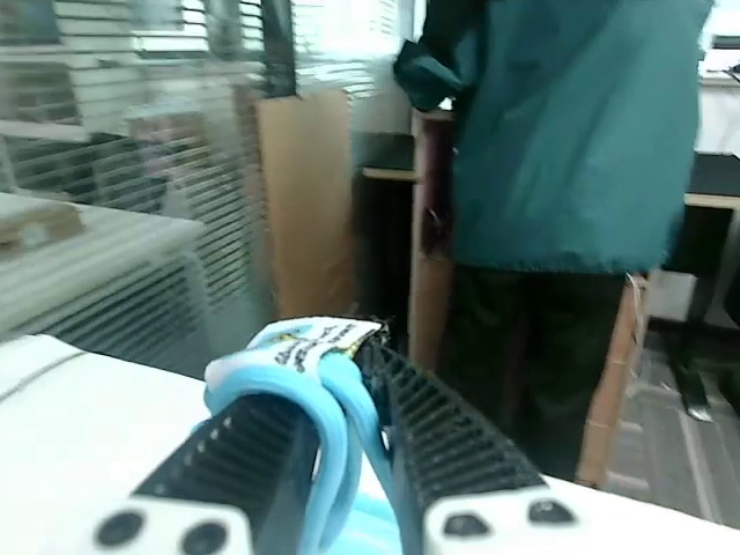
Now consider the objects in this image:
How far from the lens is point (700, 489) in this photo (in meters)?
1.508

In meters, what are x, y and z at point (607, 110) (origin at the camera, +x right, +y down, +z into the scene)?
(0.348, -0.258, 0.805)

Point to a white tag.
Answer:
[306, 340]

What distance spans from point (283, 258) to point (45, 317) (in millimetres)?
604

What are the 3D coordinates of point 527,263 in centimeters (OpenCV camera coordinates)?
(26.3, -2.7, 93.6)

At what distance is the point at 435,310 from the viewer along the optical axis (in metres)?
1.468

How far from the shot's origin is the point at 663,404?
1.859 metres

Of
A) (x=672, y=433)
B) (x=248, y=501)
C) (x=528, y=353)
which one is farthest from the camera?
(x=672, y=433)

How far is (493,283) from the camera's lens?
1.036 metres

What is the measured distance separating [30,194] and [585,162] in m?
0.838

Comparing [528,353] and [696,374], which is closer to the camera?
[528,353]

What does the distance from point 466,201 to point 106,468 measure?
736mm

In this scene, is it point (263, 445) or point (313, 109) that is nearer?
point (263, 445)

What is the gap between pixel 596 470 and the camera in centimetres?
138.8

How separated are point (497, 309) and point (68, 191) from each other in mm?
788

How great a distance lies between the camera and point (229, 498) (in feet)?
0.281

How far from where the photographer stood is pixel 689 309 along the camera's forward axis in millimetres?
2035

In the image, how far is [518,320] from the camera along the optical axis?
1.084 meters
